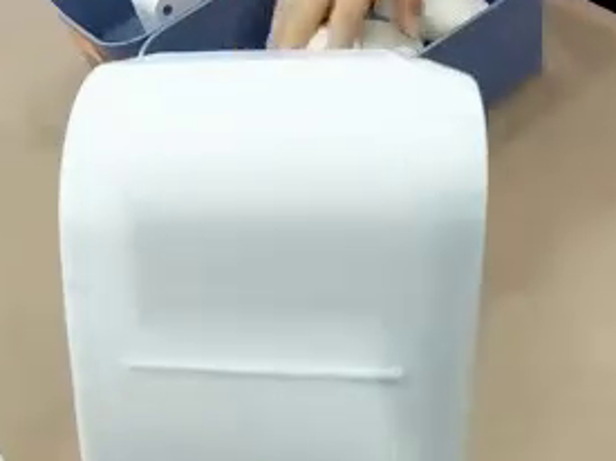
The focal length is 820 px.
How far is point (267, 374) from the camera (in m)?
0.09
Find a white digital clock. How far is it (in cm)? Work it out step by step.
Position in the image: (274, 390)
Edges: (77, 414), (464, 414)
Size in the image = 464 - 77 = 387 px
Actual size: about 4.4 cm
Distance from the camera = focal length * actual size / size in the image = 820 * 4.4 / 387 = 9.3 cm
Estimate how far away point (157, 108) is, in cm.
8.3
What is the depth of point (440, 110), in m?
0.08
